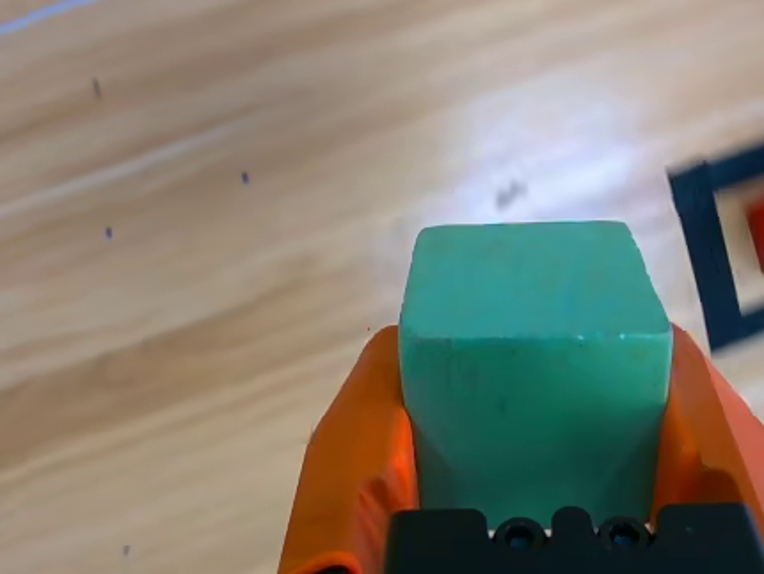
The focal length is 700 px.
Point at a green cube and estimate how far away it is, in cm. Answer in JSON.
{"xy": [530, 343], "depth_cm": 10.2}
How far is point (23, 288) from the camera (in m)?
0.318
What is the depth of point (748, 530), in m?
0.076
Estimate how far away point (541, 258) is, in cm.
11.9
